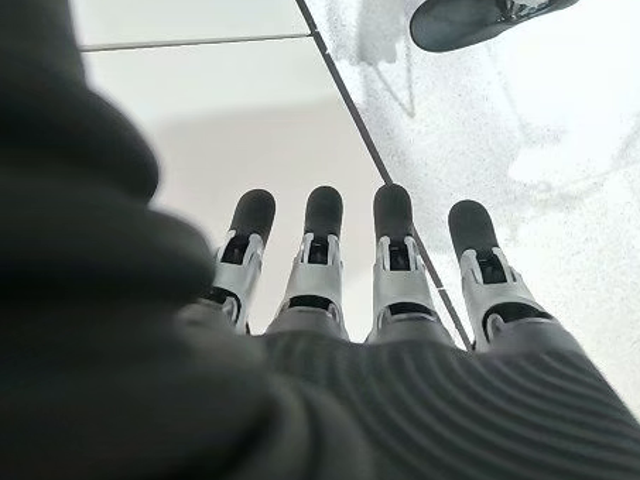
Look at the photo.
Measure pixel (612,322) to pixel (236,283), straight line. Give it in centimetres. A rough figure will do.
Around 56 centimetres, point to point.
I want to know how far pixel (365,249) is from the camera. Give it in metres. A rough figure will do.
0.38 metres.
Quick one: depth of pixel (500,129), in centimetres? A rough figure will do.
About 47 centimetres from the camera.
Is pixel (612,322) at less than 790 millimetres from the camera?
Yes.
